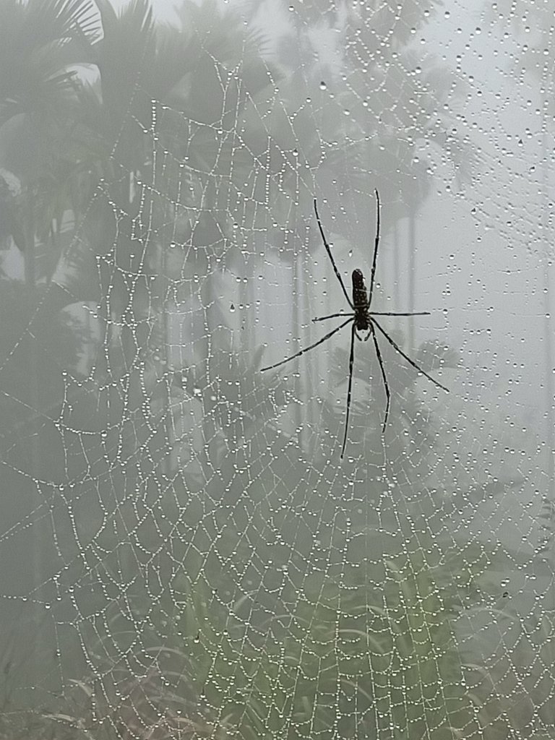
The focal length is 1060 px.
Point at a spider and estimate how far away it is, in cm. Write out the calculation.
Position in the image: (360, 324)
Edges: (376, 190), (382, 432)
Size in the image = sqrt((382 - 376)^2 + (432 - 190)^2) = 242 px
True size: about 14.3 cm
Depth = focal length * true size / size in the image = 1060 * 14.3 / 242 = 62.6 cm
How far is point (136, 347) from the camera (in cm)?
65.0
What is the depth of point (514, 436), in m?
0.657
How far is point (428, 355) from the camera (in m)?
0.650
